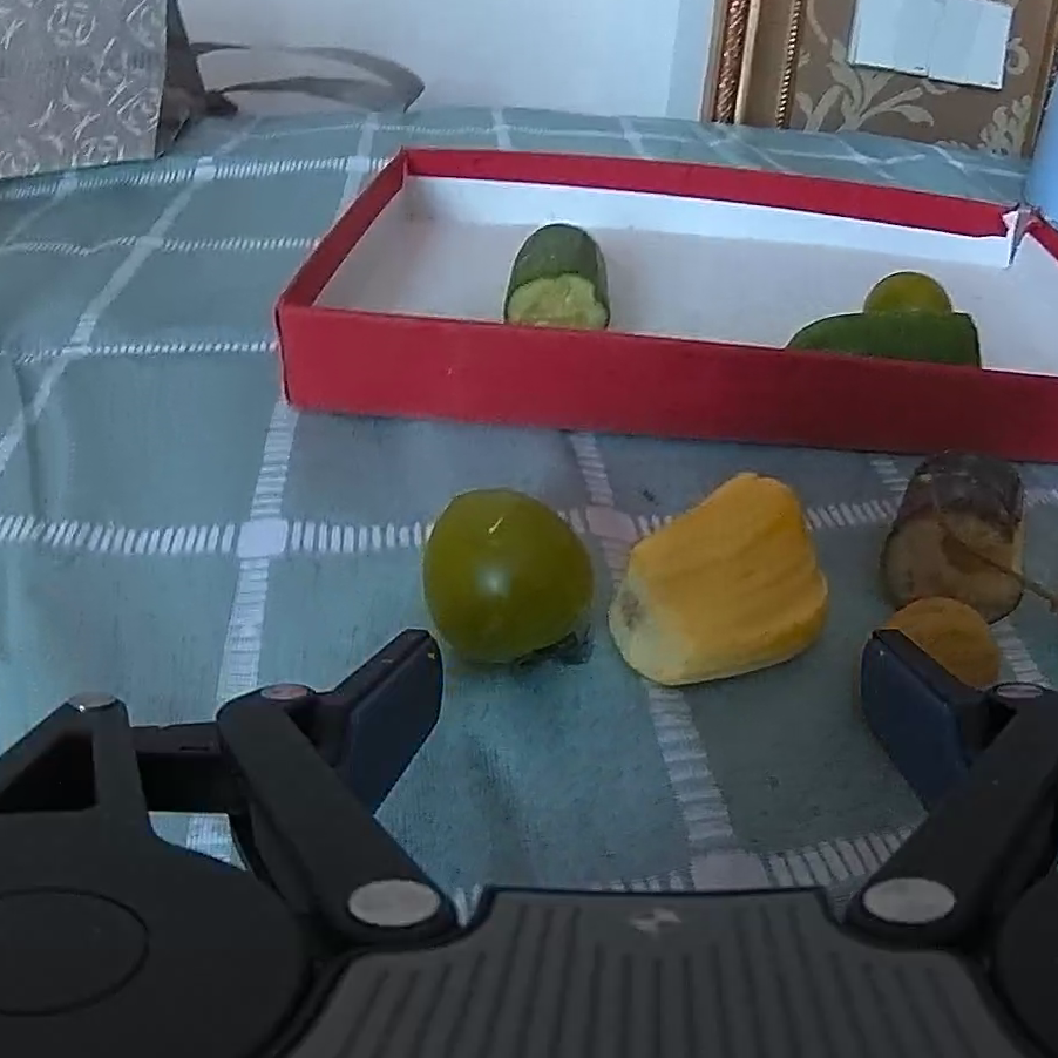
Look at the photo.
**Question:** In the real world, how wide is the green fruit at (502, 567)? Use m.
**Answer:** Something like 0.034 m.

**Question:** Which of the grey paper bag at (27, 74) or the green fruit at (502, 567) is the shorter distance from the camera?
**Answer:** The green fruit sits closer.

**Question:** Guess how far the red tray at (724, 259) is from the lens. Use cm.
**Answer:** Roughly 38.3 cm.

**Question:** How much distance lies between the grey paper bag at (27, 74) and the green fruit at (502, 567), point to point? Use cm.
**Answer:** It comes to 46.3 cm.

